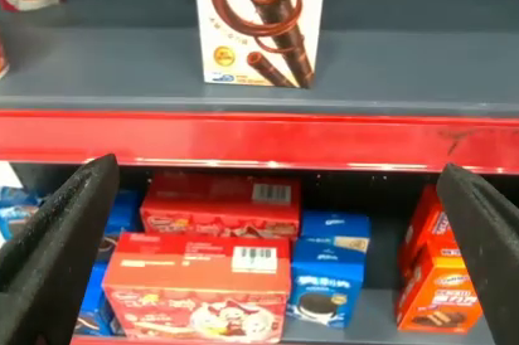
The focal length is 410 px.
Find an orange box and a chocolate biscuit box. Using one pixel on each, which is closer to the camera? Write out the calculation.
Orange box: pixel (437, 305), depth ≈ 55.7 cm
Chocolate biscuit box: pixel (261, 0), depth ≈ 27.1 cm
Depths: 27.1 < 55.7
Closer to the camera: chocolate biscuit box
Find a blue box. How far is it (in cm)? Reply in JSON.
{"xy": [328, 266], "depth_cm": 53.2}
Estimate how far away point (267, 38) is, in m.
0.29
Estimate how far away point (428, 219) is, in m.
0.53
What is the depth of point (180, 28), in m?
0.38
